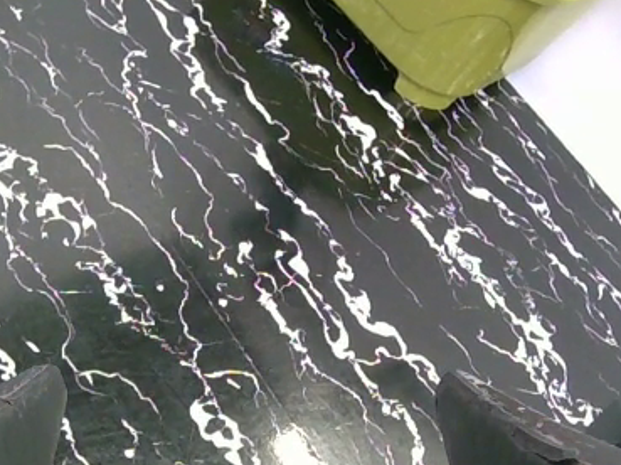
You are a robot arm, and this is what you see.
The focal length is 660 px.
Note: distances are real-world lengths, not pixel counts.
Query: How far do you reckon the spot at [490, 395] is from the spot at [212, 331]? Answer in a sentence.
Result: The estimated distance from the spot at [212, 331] to the spot at [490, 395] is 14.5 in.
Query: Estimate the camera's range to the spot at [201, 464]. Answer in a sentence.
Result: The spot at [201, 464] has a depth from the camera of 16.6 in.
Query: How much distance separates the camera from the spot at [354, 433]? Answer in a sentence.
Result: The z-distance from the camera to the spot at [354, 433] is 19.0 in.
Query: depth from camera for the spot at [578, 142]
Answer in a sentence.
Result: Measured from the camera, the spot at [578, 142] is 32.3 in away.
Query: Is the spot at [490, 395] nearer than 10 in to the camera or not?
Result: yes
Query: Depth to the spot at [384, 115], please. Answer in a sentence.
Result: The depth at the spot at [384, 115] is 27.5 in.
